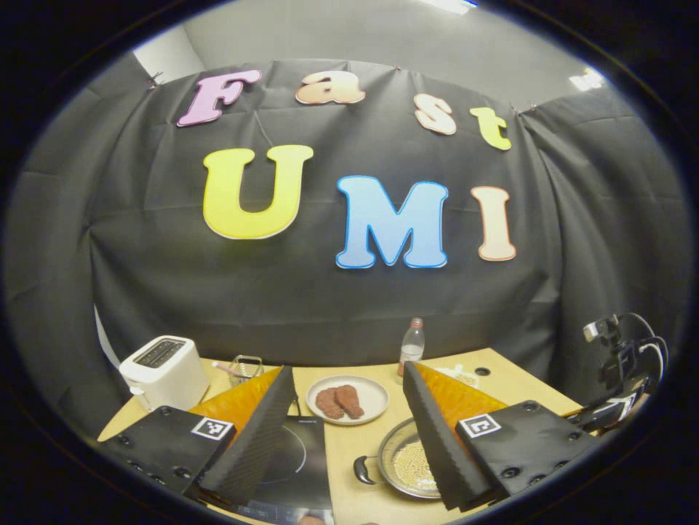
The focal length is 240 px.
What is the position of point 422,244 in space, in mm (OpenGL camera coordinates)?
(225, 62, -688)

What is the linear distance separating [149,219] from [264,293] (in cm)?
49.5

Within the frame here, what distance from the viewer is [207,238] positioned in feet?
1.935

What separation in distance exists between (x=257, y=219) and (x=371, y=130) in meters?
0.496

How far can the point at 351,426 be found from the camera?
0.409 m

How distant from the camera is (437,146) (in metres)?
0.694

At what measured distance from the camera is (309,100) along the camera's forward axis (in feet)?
2.115

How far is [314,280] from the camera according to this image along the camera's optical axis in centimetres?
66.5

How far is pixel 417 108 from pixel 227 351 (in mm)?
1235

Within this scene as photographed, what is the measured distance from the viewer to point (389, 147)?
668mm

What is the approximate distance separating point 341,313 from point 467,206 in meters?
0.577

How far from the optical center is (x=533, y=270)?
74.3 cm

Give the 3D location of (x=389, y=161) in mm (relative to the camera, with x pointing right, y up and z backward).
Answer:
(128, 363, -668)

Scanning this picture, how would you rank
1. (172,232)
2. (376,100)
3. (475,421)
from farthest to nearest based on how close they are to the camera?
(376,100) > (172,232) > (475,421)

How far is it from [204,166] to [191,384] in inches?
27.91

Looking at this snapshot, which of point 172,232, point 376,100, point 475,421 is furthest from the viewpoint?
point 376,100

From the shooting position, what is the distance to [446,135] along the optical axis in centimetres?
70.2

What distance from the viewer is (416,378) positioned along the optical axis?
0.391 feet

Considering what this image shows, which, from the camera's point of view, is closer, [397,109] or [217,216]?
[217,216]

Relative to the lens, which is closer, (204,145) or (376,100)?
(204,145)

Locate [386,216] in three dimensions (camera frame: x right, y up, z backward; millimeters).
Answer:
(111, 152, -668)

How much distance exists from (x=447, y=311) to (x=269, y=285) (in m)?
0.579
